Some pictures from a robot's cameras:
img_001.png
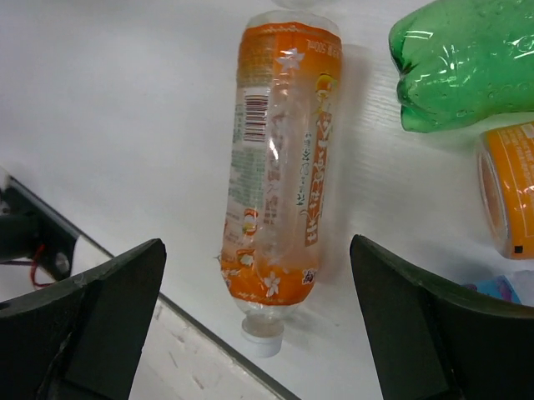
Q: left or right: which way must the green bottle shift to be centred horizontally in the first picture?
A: left
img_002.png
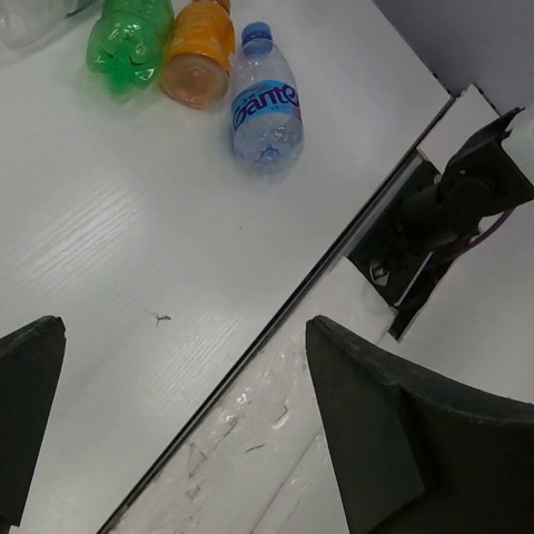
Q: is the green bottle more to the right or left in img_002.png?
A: left
